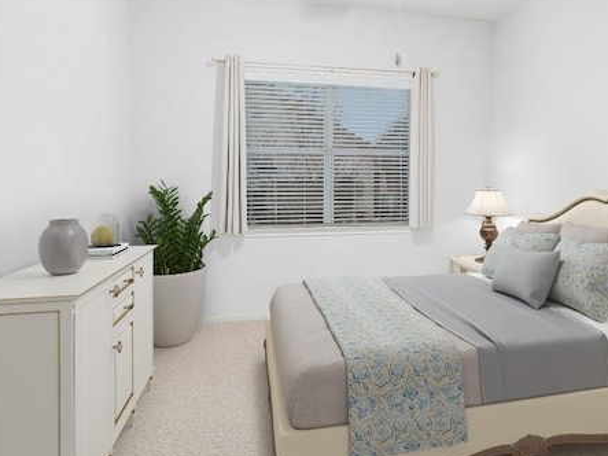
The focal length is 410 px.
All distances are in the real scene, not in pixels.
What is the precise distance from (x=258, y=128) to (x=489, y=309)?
2.70m

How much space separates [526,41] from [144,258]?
12.2ft

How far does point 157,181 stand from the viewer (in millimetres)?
3818

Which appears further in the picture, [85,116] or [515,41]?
[515,41]

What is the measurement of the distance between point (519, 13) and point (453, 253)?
2.42 metres

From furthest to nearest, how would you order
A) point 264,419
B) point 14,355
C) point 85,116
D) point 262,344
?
point 262,344 > point 85,116 > point 264,419 > point 14,355

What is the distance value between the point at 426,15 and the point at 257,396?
3830 millimetres

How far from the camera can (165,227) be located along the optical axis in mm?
3531

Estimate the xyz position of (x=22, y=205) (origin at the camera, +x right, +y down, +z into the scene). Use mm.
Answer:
(-1346, -112, 2091)

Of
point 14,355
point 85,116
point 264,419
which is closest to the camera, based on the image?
point 14,355

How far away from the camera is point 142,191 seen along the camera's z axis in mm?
3814

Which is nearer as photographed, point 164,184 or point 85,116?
point 85,116

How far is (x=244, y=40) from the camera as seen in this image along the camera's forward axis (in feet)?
12.5

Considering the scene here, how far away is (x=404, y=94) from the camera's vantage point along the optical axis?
423 centimetres

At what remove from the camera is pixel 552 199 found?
3399 mm

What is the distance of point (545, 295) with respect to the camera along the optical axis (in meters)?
2.25

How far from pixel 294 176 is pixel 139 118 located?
1.48 metres

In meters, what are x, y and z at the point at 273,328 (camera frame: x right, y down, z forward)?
(-0.17, 0.59, 2.45)

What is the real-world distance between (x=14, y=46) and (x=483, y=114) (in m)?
3.99

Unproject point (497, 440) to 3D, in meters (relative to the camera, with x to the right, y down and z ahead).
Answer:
(0.82, 0.90, 1.73)

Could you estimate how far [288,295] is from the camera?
2.60 m

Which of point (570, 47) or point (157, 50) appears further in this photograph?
point (157, 50)

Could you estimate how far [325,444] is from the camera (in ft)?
5.21
